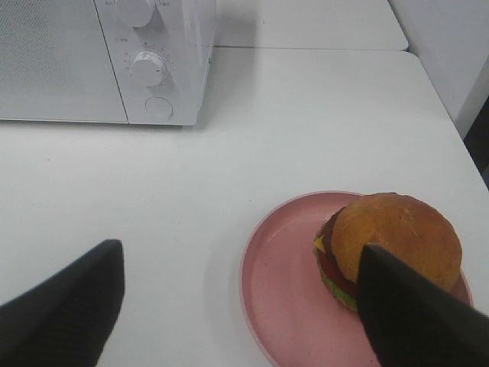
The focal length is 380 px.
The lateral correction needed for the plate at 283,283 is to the right.
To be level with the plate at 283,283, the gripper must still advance 20 cm.
